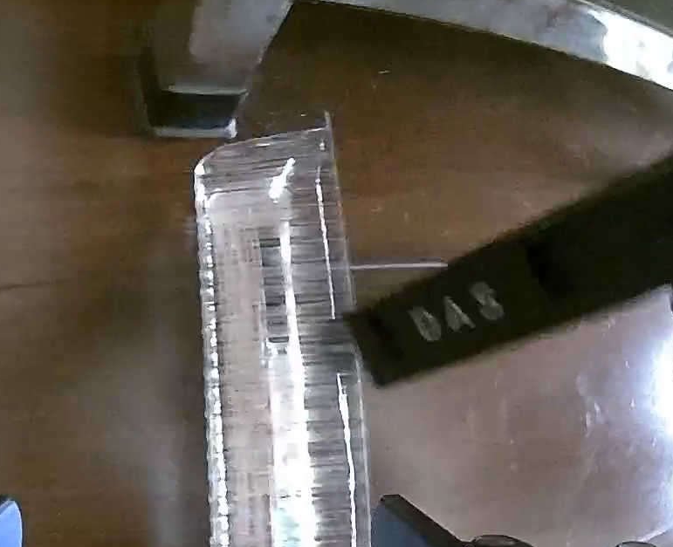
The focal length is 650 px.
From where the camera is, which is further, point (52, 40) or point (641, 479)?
point (641, 479)

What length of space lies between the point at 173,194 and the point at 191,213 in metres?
0.010

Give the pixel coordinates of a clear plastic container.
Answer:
(281,379)

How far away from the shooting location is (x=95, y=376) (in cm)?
20.6

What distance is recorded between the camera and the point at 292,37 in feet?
0.968

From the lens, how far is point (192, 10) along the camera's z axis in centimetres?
18.9

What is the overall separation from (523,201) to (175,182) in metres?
0.183

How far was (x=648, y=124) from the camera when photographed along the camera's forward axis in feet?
1.385

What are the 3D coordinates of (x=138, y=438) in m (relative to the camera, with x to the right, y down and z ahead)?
(-0.065, 0.055, 0.207)

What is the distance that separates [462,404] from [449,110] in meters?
0.147

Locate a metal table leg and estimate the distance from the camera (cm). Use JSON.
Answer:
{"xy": [213, 13], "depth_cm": 18.9}

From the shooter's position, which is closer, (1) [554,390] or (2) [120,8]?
(2) [120,8]

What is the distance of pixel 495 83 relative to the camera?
35.4 cm

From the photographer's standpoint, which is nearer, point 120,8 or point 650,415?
point 120,8

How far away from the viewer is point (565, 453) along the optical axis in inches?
11.94

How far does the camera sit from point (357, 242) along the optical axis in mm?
276

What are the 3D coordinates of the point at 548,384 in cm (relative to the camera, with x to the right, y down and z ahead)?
(10.6, 5.1, 30.9)

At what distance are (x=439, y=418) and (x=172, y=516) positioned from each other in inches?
4.86

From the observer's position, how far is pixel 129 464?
20.2cm
